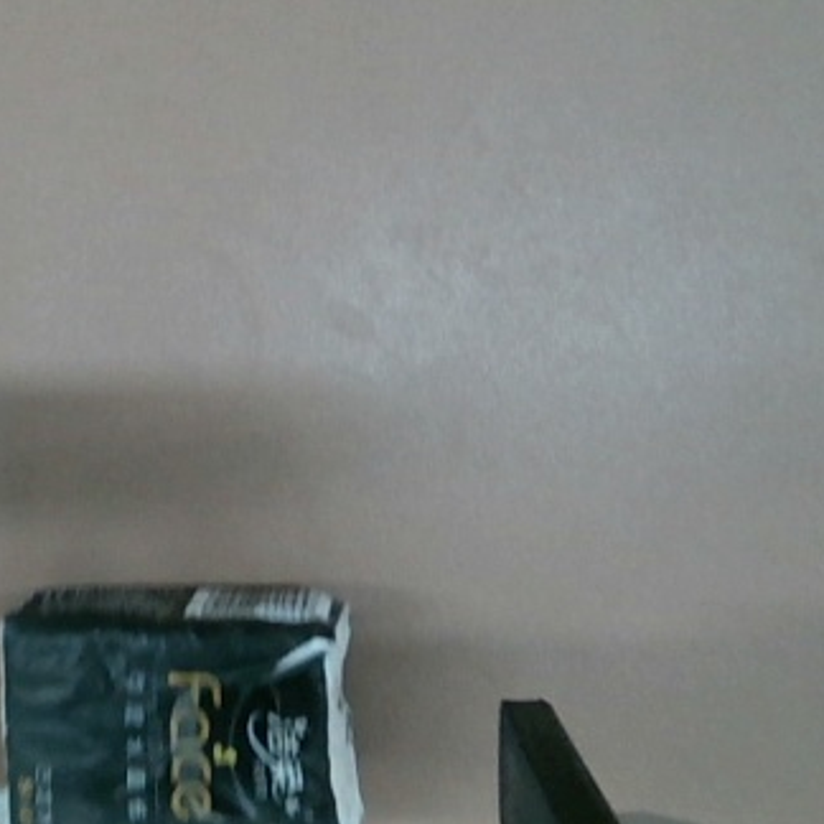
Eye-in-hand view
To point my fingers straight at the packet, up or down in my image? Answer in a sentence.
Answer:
To point straight at the packet, the robot's hand shifts in its camera picture down.
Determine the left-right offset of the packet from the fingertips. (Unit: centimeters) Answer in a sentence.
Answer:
The left-right offset of the packet with respect to the end effector is 1.0 cm to the left.
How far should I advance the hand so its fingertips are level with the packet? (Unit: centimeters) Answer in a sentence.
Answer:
Depth-wise, along the approach, the packet lies in front of the fingers by 3.3 cm.
